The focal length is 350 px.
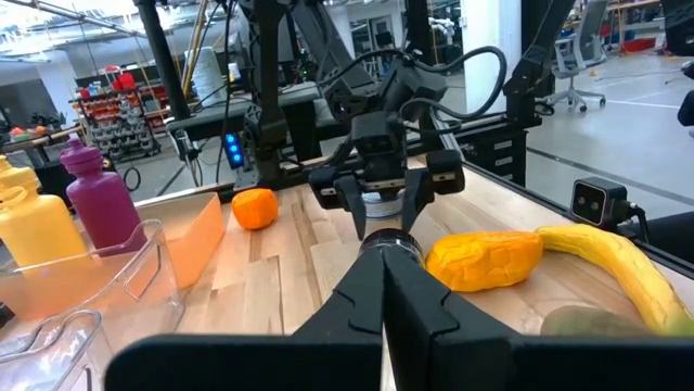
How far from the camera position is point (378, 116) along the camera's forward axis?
39.8 centimetres

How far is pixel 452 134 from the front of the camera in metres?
0.817

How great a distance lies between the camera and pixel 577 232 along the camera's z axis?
1.150 ft

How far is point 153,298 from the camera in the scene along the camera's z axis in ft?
1.160

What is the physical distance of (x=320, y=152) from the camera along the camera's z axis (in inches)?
43.75

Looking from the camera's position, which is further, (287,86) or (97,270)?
(287,86)

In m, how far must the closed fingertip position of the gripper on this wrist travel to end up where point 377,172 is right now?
0.325

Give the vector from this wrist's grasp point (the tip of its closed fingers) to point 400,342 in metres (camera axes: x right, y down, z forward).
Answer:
(0.001, 0.014, -0.030)

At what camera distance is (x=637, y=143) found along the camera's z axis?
108.31 inches

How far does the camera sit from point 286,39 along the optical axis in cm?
108.3

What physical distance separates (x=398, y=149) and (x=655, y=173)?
2702 mm

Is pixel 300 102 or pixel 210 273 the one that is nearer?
pixel 210 273

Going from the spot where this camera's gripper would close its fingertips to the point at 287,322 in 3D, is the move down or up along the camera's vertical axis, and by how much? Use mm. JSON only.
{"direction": "down", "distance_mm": 107}

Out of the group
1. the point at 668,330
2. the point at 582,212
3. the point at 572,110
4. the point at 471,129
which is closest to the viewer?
the point at 668,330

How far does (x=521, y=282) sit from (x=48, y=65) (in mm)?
5739

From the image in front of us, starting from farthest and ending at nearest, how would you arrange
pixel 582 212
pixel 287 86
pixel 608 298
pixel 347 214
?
1. pixel 287 86
2. pixel 347 214
3. pixel 582 212
4. pixel 608 298

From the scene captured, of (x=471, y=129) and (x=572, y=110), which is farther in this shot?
(x=572, y=110)

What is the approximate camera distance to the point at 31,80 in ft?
13.873

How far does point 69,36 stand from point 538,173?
17.633 feet

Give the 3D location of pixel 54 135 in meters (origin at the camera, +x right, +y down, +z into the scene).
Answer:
(-2.999, -0.643, 3.526)

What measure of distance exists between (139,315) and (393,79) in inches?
15.41

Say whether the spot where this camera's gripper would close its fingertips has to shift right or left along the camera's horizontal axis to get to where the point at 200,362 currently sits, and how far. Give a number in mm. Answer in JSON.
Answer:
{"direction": "left", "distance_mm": 25}

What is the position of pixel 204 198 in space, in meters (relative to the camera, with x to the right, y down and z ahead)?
(-0.228, -0.001, 0.550)

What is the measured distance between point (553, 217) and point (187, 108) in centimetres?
103.8

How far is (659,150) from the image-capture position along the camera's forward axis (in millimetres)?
2577

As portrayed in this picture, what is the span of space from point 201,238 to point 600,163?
2.948 m

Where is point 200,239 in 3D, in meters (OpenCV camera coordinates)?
(-0.206, 0.056, 0.480)
